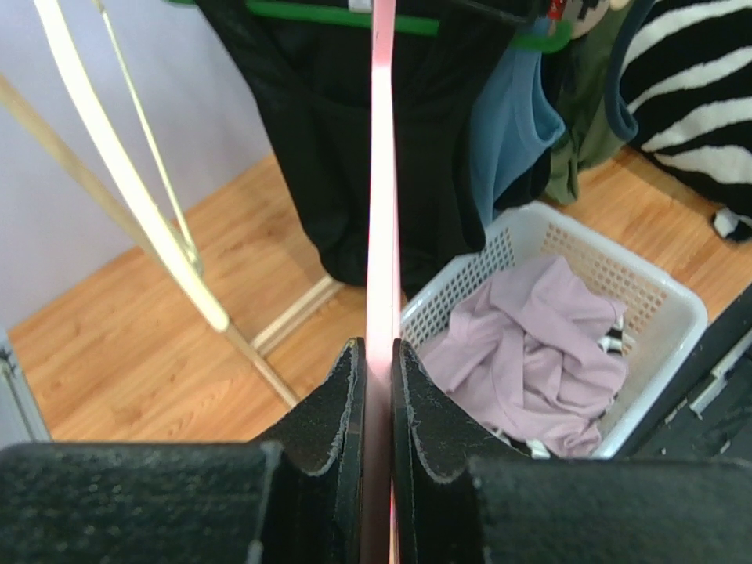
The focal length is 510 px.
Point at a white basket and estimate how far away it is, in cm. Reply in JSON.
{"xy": [676, 307], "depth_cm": 58.1}
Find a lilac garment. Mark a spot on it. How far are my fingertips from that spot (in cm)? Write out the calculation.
Where the fingertips would meet: at (380, 351), depth ≈ 14.9 cm
Lilac garment: at (529, 348), depth ≈ 56.2 cm
Ahead = object depth - fingertip depth = 56.2 - 14.9 = 41.3 cm
Right of the fingertips ≈ 16.2 cm
Down from the fingertips ≈ 4.9 cm
Distance = sqrt(ahead^2 + right^2 + down^2) = sqrt(41.3^2 + 16.2^2 + 4.9^2) = 44.6 cm
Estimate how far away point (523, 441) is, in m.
0.53
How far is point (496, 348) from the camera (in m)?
0.59
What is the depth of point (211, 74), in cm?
76.4
